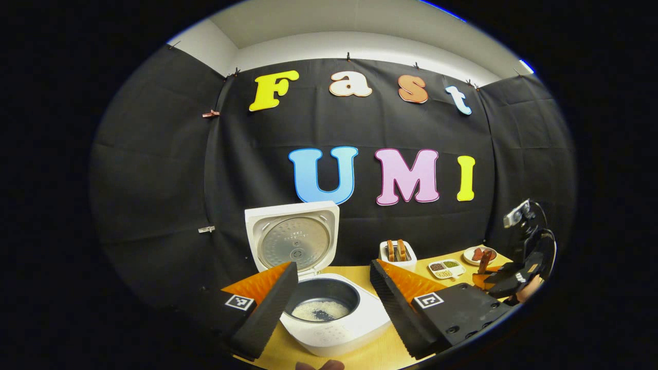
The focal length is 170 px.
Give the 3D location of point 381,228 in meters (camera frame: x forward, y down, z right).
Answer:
(0.768, 0.232, 0.261)

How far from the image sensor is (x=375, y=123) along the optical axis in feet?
2.443

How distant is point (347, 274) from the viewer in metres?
0.669

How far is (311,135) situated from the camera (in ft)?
2.478

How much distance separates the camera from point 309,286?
40.6 cm

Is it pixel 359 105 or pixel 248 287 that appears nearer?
pixel 248 287

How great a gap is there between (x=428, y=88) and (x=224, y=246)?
1.628 meters

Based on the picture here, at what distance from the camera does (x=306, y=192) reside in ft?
2.522

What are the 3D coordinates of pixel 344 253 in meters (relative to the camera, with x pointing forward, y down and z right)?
(0.779, 0.378, 0.078)

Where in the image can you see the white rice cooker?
(354, 321)

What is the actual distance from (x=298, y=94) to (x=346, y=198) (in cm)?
67.6

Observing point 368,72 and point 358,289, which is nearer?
point 358,289

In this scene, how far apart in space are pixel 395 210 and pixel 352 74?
0.888 metres

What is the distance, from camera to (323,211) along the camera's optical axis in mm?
404

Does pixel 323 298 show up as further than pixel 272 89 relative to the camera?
No

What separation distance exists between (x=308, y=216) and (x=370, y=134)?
0.580 metres

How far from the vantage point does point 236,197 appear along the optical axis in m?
0.777

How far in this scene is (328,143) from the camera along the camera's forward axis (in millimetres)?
756
